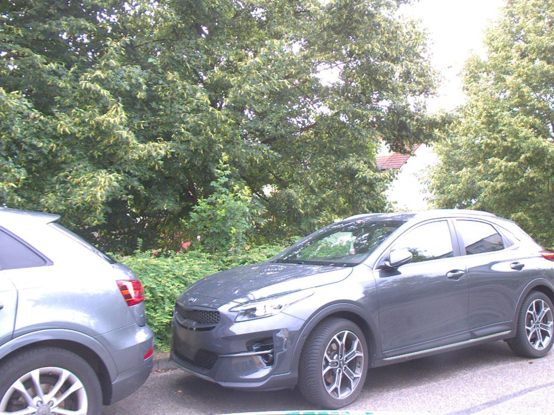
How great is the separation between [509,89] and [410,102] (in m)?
7.18

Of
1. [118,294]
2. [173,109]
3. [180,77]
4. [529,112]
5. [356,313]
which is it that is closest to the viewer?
[118,294]

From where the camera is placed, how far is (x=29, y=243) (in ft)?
11.4

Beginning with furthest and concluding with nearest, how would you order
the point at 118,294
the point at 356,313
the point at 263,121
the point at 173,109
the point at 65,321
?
the point at 263,121 > the point at 173,109 > the point at 356,313 > the point at 118,294 > the point at 65,321

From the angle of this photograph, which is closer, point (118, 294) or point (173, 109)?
point (118, 294)

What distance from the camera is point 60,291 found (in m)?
3.34

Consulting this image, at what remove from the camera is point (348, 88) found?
10.0 metres

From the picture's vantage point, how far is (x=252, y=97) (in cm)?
794

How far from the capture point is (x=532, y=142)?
15308mm

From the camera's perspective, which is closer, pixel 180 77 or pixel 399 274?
pixel 399 274

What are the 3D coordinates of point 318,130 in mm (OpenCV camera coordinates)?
(853, -1528, 11563)

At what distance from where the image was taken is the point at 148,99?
8.30 metres

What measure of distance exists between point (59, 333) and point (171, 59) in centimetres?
643

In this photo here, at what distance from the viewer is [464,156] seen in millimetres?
17097

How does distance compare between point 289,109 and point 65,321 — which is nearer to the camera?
point 65,321

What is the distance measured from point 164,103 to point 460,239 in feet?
16.9

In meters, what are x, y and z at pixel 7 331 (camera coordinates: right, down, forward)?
(-1.48, 0.65, 3.14)

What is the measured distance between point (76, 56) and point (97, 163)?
2.57m

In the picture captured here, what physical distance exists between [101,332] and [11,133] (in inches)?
133

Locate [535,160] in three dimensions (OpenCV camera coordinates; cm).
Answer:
(734, -127, 1557)

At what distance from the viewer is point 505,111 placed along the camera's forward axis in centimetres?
1621

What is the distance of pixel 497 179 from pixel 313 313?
1378cm

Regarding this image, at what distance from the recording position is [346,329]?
13.8 feet
